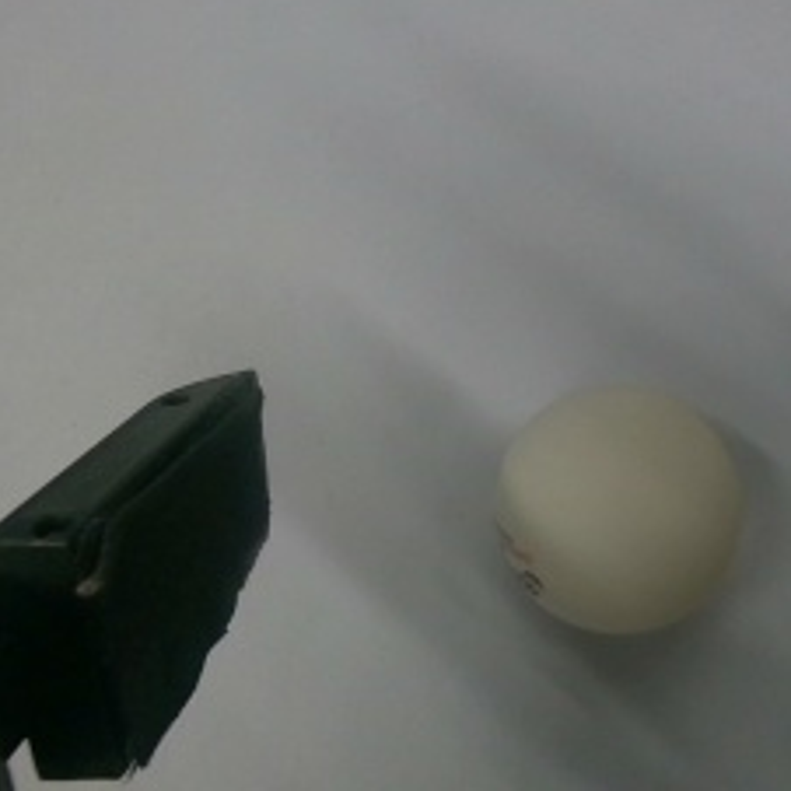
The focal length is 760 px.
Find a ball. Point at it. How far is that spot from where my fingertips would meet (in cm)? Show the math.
Where the fingertips would meet: pixel (569, 414), depth ≈ 11.2 cm
Ball: pixel (621, 488), depth ≈ 11.2 cm
Ahead = object depth - fingertip depth = 11.2 - 11.2 = 0.0 cm
Right of the fingertips ≈ 0.8 cm
Down from the fingertips ≈ 1.1 cm
Straight-line distance = sqrt(ahead^2 + right^2 + down^2) = sqrt(0.0^2 + 0.8^2 + 1.1^2) = 1.4 cm
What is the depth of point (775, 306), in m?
0.156
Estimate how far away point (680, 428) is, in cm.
11.7
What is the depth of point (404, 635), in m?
0.142
